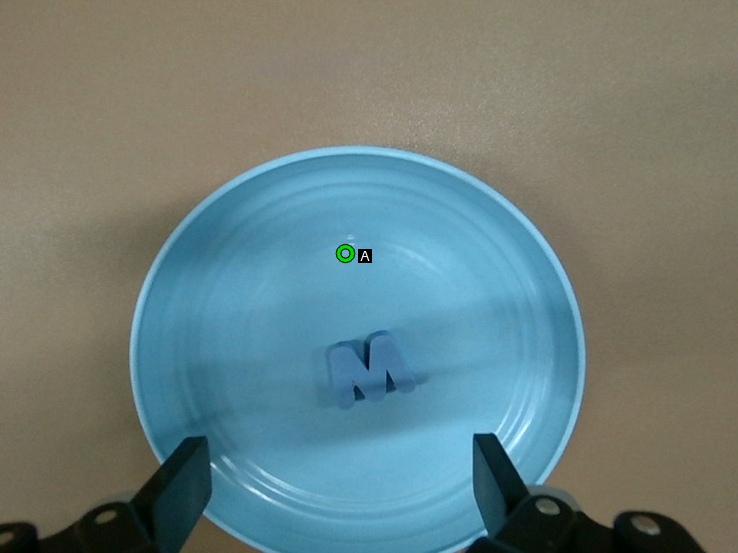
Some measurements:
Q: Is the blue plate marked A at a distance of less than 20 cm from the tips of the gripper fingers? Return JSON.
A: {"value": true}
